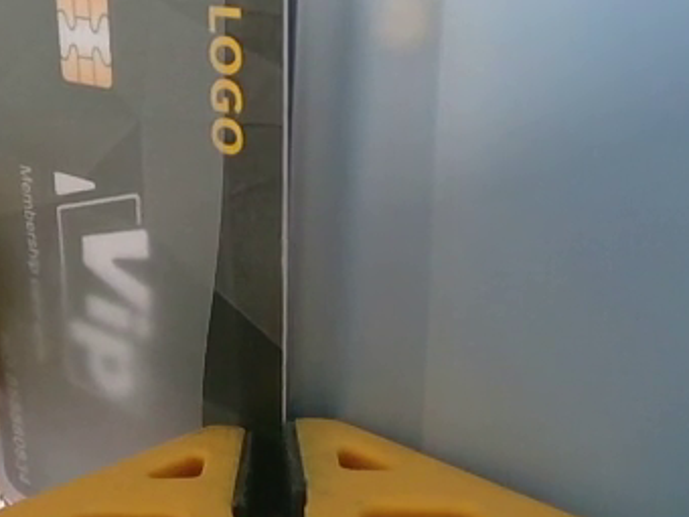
To be in line with the grey credit card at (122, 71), the fingertips should slide 1.7 centimetres to the left.
To be aimed dead at the grey credit card, I should move in my camera view up.
Ignoring sideways offset, the grey credit card is ahead of the fingertips along the gripper's axis by 1.9 centimetres.
